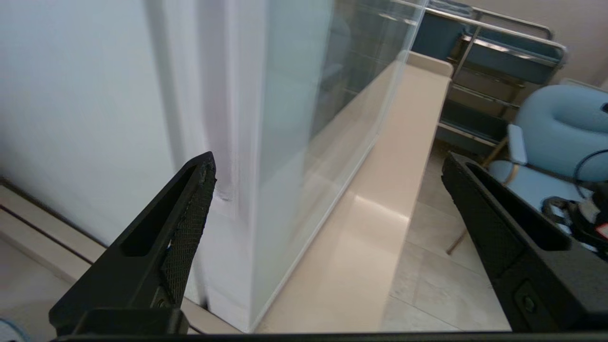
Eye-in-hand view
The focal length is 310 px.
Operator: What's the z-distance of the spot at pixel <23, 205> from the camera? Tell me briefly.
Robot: It's roughly 0.33 m from the lens.
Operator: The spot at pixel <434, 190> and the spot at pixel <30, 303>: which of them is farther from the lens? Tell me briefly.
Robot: the spot at pixel <434, 190>
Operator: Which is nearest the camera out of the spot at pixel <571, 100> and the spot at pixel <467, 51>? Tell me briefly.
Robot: The spot at pixel <571, 100> is closer to the camera.
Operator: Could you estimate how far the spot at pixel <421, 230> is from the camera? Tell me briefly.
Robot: 1.80 m.
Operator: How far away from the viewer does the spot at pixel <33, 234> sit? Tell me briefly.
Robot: Estimated at 0.30 m.
